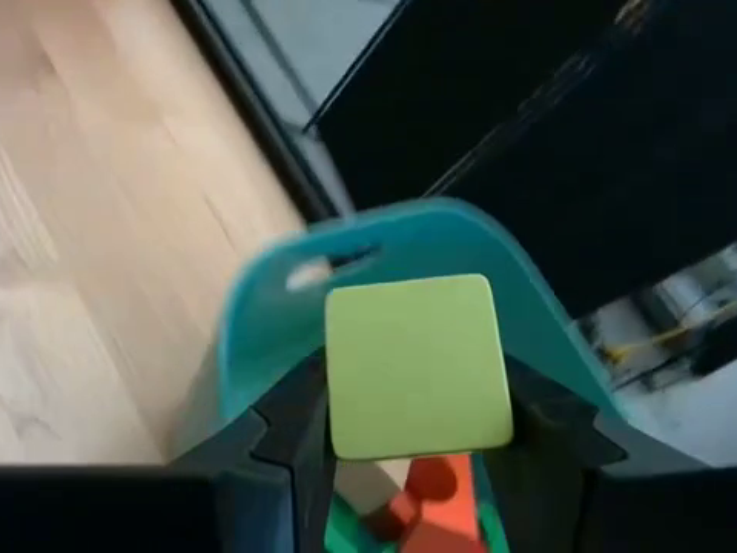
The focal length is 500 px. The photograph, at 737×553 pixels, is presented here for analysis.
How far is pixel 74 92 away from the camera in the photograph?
302mm

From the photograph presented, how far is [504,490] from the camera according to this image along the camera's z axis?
87mm

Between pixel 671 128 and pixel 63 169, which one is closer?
pixel 63 169

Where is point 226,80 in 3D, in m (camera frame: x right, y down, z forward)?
(-0.108, -0.149, 0.376)

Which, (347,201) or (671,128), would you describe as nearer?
(671,128)

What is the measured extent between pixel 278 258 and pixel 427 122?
4.298 feet

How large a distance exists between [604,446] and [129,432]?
0.224 metres

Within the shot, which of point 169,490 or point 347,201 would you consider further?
point 347,201

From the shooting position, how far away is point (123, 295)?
0.259m

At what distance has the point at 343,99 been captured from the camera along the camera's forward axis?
5.401ft

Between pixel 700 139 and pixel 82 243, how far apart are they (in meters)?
1.152

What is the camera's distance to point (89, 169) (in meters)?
0.283

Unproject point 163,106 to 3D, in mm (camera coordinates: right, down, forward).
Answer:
(-140, -116, 337)

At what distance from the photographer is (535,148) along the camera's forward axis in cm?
120.5

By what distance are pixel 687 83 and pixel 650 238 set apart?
352mm

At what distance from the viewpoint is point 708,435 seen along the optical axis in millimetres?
2527

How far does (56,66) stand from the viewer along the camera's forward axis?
30.3 cm
